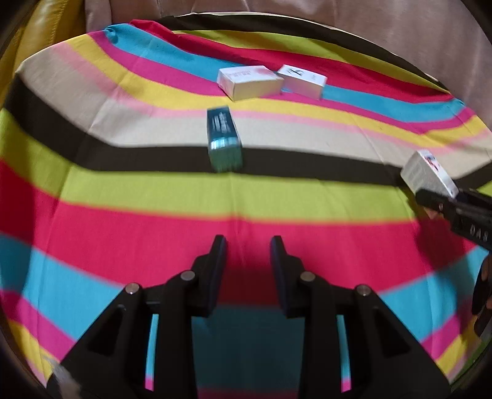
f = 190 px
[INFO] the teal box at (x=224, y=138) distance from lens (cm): 15.1
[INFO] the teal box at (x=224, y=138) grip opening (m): 0.026
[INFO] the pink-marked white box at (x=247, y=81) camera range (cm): 24.3
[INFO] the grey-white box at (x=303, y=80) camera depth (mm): 268
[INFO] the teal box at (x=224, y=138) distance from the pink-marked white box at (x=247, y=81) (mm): 150
